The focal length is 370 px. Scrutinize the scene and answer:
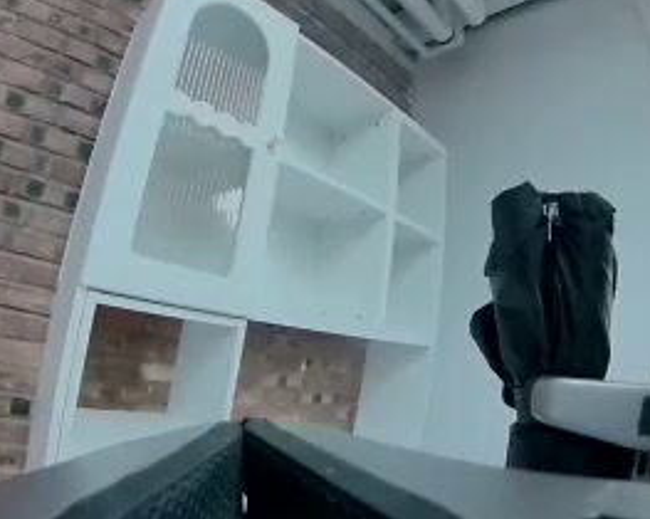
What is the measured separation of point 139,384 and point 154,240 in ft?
1.452

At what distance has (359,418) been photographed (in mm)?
1211

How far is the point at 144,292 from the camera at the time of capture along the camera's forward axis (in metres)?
0.490

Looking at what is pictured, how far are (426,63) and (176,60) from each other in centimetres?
145.3

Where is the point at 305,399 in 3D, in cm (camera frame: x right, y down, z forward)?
(-5.0, 43.6, 115.0)

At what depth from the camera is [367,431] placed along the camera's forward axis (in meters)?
1.183

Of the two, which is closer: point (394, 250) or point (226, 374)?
point (226, 374)

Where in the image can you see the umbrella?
[552,295]

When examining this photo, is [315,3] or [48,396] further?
[315,3]

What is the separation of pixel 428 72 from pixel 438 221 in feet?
2.865

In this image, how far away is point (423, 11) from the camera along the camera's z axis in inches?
49.30

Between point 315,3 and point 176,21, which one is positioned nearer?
point 176,21

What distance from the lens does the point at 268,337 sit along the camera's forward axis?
1.042 m

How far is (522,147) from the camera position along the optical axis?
130.3cm

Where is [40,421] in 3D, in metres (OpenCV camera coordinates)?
(-0.449, 0.285, 0.480)

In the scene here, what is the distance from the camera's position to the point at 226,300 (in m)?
0.588

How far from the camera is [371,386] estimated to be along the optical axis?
120.8 cm

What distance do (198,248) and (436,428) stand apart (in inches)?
40.45
